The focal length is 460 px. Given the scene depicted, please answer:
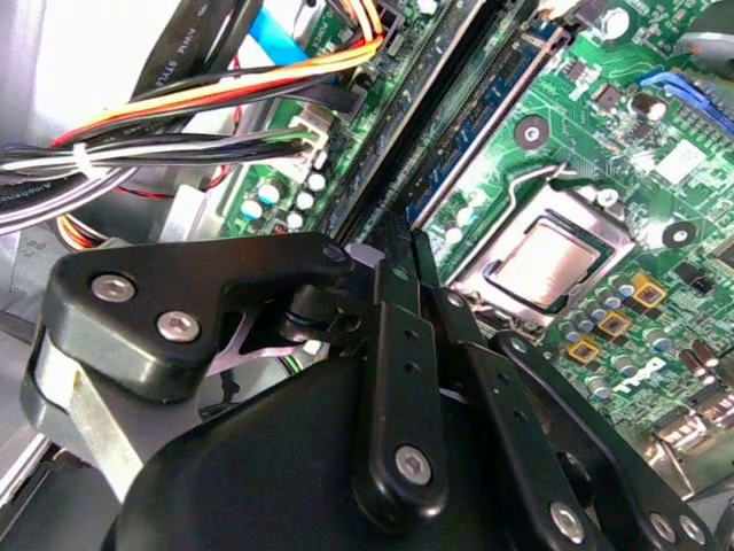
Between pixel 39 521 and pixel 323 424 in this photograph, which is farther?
pixel 39 521

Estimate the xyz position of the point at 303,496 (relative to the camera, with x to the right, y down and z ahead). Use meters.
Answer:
(-0.008, 0.030, 0.061)

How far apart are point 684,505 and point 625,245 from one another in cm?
10.7

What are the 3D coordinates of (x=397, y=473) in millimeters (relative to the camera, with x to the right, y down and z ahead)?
(4, 28, 63)

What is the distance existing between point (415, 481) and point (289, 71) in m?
0.093

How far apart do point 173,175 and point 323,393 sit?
0.478 feet

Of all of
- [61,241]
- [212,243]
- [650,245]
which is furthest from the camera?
[650,245]

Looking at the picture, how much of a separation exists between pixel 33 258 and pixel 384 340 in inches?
5.78

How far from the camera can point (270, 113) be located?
0.160 m

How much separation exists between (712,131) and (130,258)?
18.3cm

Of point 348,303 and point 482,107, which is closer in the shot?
point 348,303

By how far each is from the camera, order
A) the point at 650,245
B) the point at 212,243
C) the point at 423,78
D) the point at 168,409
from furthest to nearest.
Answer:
1. the point at 650,245
2. the point at 423,78
3. the point at 212,243
4. the point at 168,409

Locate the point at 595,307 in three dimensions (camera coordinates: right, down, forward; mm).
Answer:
(96, 15, 189)

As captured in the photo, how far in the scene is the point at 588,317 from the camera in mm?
192

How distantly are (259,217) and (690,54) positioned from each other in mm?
155

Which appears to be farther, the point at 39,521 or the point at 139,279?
the point at 39,521

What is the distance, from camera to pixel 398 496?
6.1 cm

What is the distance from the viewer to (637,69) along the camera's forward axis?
0.144 m

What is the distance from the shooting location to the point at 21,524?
0.598 ft

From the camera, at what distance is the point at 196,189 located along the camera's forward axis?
7.12 inches

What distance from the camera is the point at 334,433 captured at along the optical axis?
0.237 feet

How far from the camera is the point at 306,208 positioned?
0.541 ft

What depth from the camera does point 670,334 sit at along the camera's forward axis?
0.662ft
